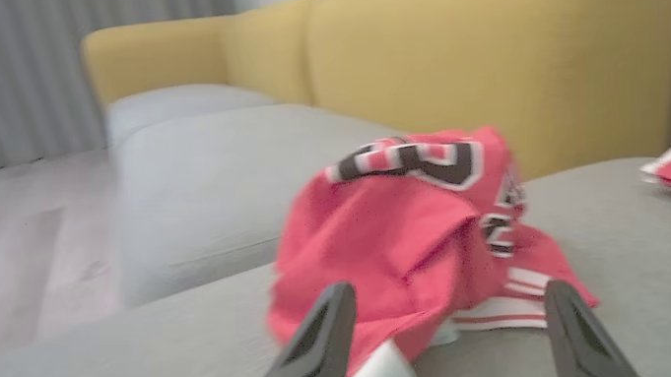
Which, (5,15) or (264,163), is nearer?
(264,163)

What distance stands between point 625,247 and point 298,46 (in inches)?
60.28

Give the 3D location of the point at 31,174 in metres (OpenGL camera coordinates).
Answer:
(-1.595, 0.054, -2.965)

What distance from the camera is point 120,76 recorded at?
8.921 ft

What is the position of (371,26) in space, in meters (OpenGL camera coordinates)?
(0.092, 0.385, -1.215)

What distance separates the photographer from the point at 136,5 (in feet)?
11.294

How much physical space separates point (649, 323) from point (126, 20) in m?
3.659

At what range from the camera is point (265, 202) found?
67.2 cm

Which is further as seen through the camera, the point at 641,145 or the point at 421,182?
the point at 641,145

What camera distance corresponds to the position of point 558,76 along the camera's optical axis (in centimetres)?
70.5

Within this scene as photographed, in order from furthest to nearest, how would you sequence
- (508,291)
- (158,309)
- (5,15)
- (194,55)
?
(5,15) > (194,55) > (158,309) > (508,291)

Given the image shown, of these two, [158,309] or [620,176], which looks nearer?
[158,309]

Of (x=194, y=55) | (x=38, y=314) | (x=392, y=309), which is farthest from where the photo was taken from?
(x=194, y=55)

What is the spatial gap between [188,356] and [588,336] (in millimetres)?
272

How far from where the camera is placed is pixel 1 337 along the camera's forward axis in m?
1.216

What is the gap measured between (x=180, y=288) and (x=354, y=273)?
389 mm

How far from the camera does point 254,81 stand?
90.70 inches

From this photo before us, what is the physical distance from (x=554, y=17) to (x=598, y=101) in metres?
0.146

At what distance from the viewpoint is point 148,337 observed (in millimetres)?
342

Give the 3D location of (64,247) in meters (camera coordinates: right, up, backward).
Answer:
(-0.853, -0.199, -1.732)

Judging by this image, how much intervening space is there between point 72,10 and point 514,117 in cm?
325.0

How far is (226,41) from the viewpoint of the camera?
267.2 cm

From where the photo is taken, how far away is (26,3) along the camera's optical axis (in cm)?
325.0
